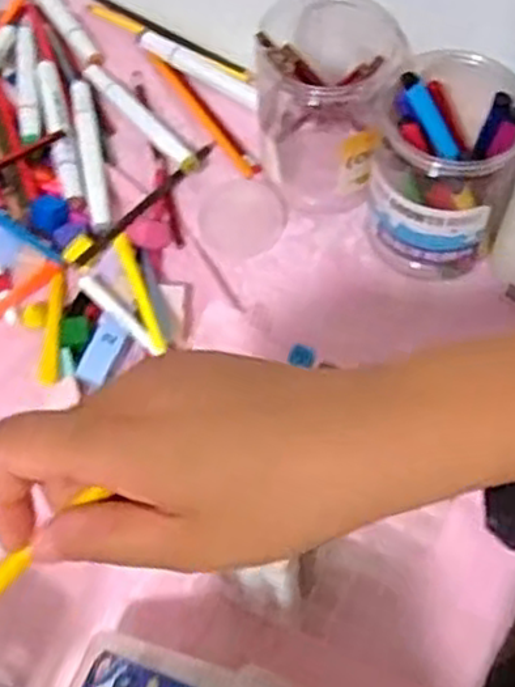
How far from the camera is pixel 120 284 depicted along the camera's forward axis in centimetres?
64.4

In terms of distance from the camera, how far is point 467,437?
0.29 metres

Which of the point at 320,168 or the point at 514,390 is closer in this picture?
the point at 514,390

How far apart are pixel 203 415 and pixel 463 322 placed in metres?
0.42

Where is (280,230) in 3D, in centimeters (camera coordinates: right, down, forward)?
(1.8, -8.8, 69.2)

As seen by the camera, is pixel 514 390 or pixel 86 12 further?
pixel 86 12

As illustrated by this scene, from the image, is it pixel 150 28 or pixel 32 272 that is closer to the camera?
pixel 32 272

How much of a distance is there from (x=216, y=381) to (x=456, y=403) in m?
0.08

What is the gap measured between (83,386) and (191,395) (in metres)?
0.34

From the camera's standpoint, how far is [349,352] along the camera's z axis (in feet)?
2.15

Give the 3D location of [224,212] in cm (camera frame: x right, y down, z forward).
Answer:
(-2.7, -10.4, 70.1)

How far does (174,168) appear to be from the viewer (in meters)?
0.70

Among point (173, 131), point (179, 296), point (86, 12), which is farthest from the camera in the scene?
point (86, 12)

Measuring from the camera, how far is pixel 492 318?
66.5cm

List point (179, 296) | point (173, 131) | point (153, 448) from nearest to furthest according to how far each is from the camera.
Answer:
point (153, 448)
point (179, 296)
point (173, 131)

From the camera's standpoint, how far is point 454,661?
1.774ft

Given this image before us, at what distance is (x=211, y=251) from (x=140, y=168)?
0.10 meters

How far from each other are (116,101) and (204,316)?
22.6 cm

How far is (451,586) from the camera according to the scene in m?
0.55

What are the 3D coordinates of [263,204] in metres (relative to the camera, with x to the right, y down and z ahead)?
(0.005, -0.110, 0.698)

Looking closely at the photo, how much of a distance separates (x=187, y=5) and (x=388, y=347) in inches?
13.69

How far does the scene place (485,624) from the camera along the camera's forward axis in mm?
536

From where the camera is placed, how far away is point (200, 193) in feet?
2.33
